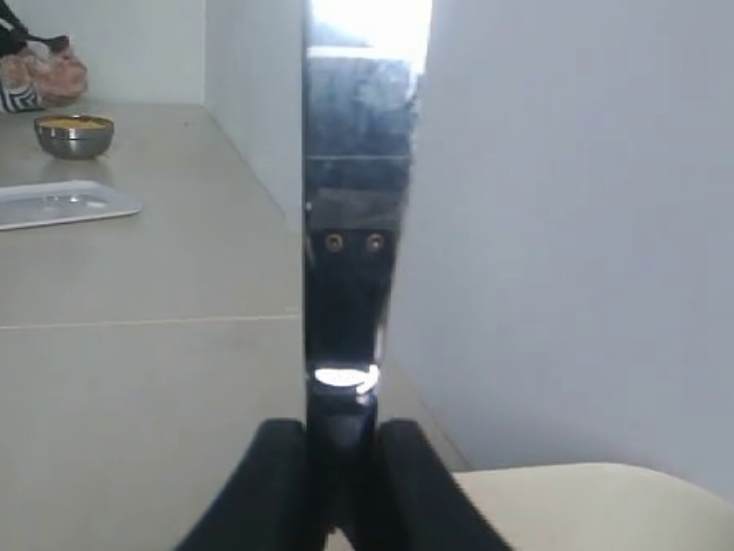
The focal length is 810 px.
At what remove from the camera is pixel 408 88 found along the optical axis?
78 millimetres

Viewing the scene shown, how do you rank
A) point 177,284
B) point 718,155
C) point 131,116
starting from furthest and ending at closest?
point 131,116, point 177,284, point 718,155

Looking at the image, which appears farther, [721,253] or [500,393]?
[500,393]

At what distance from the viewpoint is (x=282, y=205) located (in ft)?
3.961

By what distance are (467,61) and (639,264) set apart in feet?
0.788

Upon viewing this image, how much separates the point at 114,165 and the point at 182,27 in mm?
673

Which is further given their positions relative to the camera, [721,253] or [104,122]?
[104,122]

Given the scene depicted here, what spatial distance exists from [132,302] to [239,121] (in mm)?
744

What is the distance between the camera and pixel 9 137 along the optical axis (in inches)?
58.50

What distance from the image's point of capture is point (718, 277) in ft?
1.234

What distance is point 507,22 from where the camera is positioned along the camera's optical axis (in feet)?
1.783

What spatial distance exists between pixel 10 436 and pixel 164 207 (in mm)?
602

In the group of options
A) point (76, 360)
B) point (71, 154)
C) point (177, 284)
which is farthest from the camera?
point (71, 154)

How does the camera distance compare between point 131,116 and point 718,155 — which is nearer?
point 718,155

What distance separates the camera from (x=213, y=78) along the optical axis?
1.815 meters

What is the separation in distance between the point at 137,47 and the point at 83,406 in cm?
143.4

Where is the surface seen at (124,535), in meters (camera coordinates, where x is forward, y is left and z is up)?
(0.526, 0.156, -0.167)

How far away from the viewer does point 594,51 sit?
45.5cm

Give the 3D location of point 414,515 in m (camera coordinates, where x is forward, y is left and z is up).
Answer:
(0.089, -0.005, -0.026)

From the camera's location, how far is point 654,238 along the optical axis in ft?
1.363

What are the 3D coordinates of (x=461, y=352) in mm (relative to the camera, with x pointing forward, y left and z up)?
(633, -72, -59)

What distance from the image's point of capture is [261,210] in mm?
1195

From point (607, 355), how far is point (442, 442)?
22.9cm
